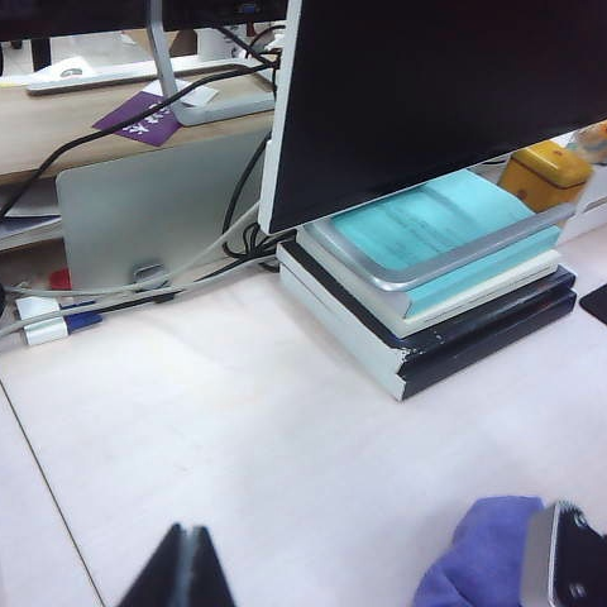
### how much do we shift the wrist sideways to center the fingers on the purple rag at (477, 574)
That's 16.6 cm right.

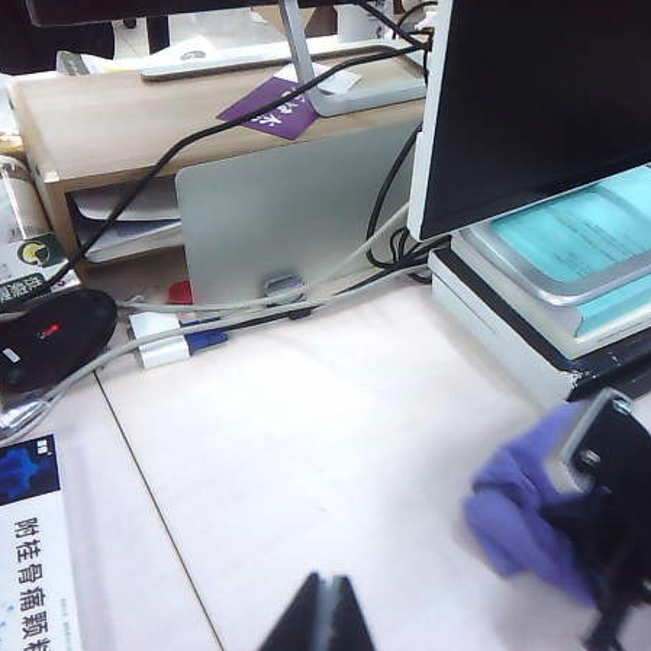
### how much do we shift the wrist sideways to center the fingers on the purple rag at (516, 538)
That's 9.3 cm right.

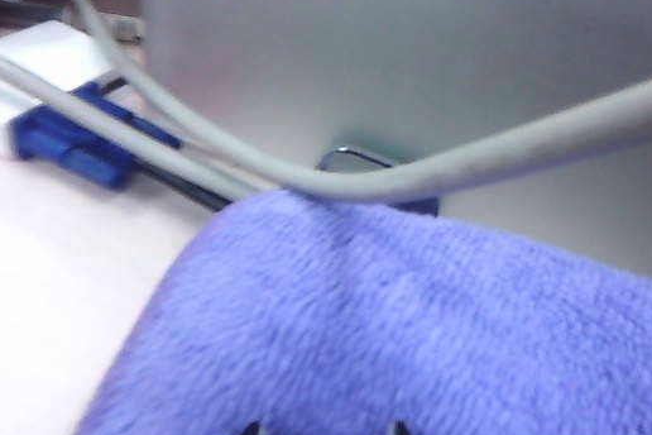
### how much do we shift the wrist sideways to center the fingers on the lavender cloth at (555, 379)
That's 4.0 cm right.

